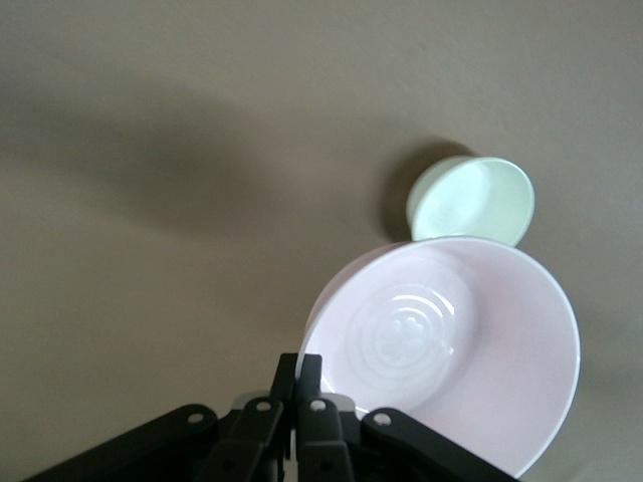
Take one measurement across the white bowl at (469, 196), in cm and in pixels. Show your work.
Real size: about 12.7 cm
Edges: (409, 196), (534, 203)
Apparent size = sqrt((534 - 409)^2 + (203 - 196)^2) = 125 px
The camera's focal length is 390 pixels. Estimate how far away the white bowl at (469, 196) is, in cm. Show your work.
Distance from the camera = focal length * real size / apparent size = 390 * 12.7 / 125 = 39.6 cm
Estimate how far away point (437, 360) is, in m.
0.20
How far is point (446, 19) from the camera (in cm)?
31.3
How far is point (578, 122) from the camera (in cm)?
38.4
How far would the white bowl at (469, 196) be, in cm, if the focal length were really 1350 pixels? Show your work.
Distance from the camera = focal length * real size / apparent size = 1350 * 12.7 / 125 = 137.2 cm
